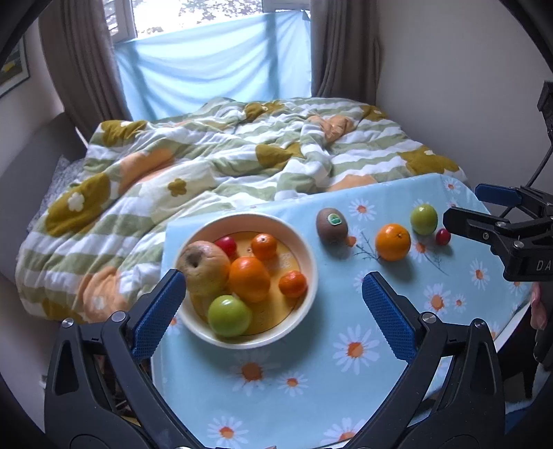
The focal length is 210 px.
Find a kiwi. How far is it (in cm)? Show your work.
Position in the image: (331, 222)
Opposite edges: (330, 207), (333, 243)
Apparent span = √((333 - 330)² + (243 - 207)²) = 36 px
Real span ≈ 5.7 cm
Depth = focal length · real span / apparent span = 210 · 5.7 / 36 = 33.2 cm
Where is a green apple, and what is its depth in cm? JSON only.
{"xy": [229, 317], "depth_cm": 20.8}
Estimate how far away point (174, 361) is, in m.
0.209
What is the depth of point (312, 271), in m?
0.264
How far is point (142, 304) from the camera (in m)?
0.072
